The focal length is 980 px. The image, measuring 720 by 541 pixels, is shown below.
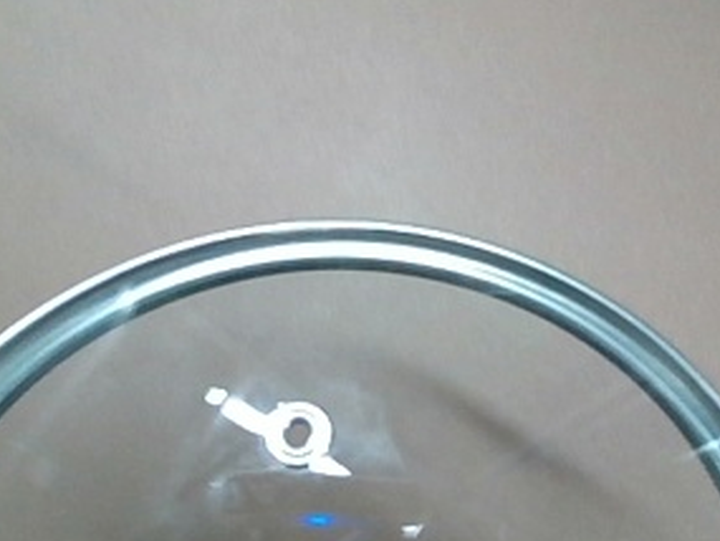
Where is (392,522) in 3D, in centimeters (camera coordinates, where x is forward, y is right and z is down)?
(29.4, 1.0, 7.6)

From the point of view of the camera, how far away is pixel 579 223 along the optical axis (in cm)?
31.5

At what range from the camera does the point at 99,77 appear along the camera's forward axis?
0.323m

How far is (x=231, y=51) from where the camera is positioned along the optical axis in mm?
323

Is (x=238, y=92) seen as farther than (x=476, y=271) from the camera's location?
Yes

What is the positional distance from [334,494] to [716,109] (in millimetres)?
175

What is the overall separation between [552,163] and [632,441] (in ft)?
0.304

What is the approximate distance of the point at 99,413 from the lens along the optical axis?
0.275 metres

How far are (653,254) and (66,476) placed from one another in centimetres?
19.0

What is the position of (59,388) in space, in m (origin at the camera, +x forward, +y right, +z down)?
(0.266, -0.080, 0.031)

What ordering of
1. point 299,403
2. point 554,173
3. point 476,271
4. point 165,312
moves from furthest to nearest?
point 554,173 > point 299,403 > point 165,312 > point 476,271

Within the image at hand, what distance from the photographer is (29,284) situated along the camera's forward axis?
12.50 inches

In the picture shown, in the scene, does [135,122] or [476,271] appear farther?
[135,122]

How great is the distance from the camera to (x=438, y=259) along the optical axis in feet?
0.574

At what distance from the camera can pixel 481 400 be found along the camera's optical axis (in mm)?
304

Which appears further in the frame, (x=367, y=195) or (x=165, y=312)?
(x=367, y=195)

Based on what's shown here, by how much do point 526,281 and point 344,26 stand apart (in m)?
0.172

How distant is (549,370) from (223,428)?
0.101 m

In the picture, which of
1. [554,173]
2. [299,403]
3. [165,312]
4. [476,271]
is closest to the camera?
[476,271]

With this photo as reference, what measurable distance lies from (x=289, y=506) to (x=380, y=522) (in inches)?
1.09

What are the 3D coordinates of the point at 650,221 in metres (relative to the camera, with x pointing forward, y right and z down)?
(0.314, 0.095, -0.016)

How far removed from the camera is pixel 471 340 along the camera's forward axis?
0.303m

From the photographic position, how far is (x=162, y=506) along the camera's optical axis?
0.938 feet
